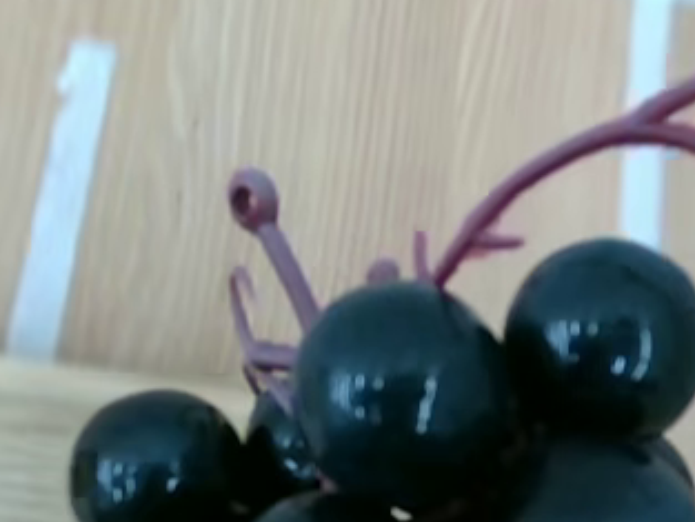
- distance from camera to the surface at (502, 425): 9 cm
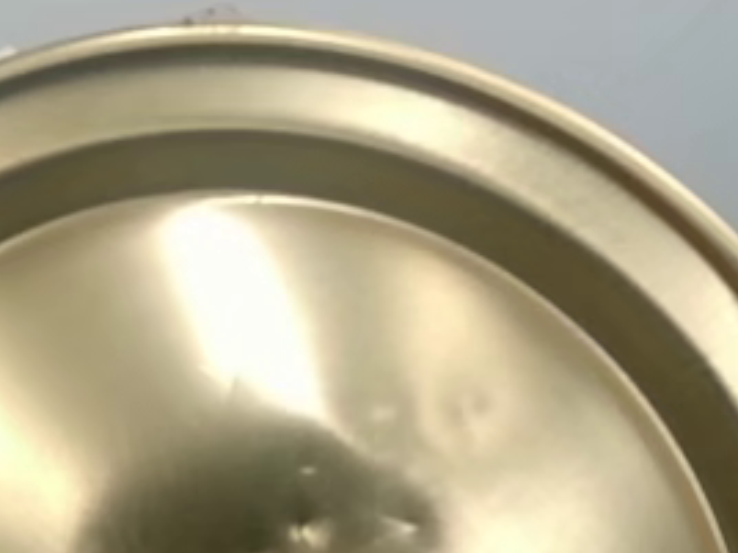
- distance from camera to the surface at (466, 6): 47 cm
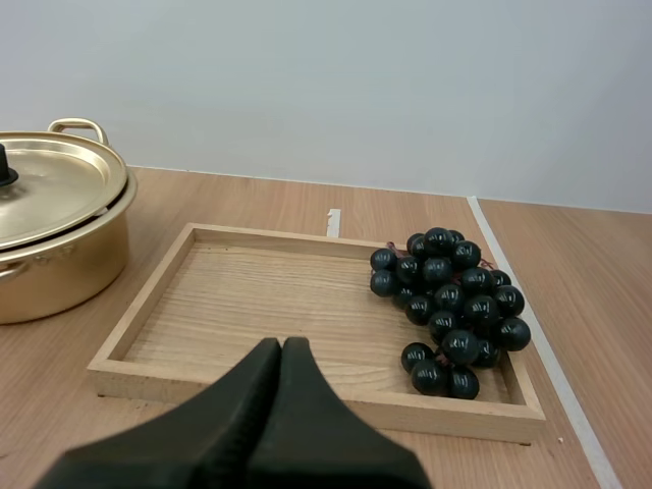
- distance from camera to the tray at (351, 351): 27 cm
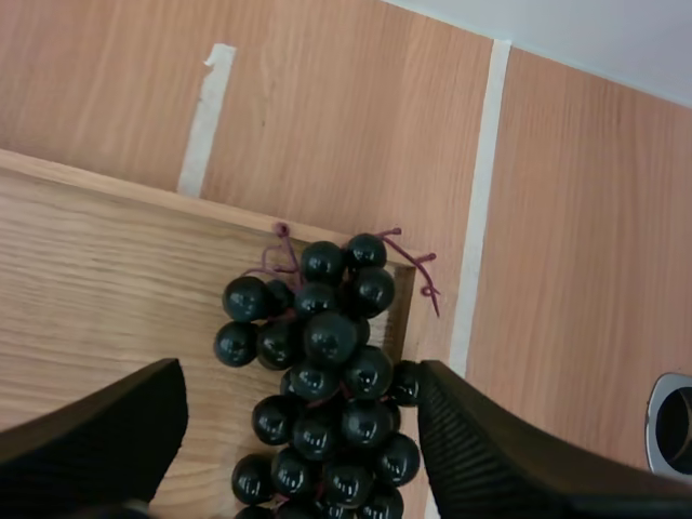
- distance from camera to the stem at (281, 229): 20 cm
